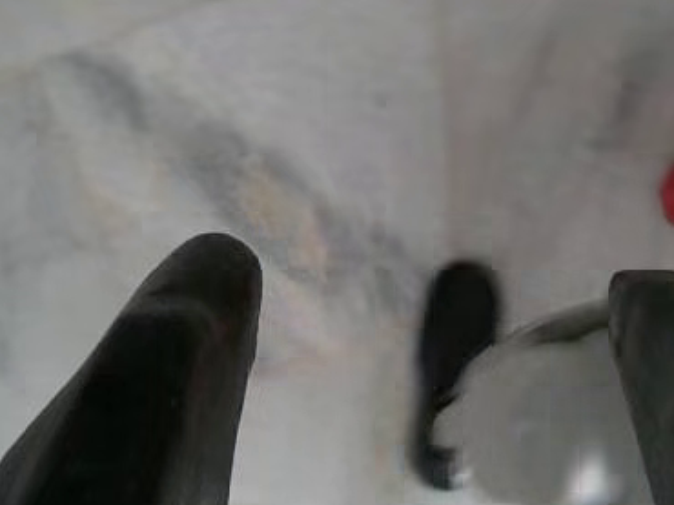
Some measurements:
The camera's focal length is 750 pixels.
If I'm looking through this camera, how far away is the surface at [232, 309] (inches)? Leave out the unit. 3.5
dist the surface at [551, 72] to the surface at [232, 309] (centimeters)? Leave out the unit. 59.5
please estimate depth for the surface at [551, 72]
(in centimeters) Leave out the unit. 62.5
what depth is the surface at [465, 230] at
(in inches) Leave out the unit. 25.0
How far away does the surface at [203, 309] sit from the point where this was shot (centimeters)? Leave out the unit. 7.9
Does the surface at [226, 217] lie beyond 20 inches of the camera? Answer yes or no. yes
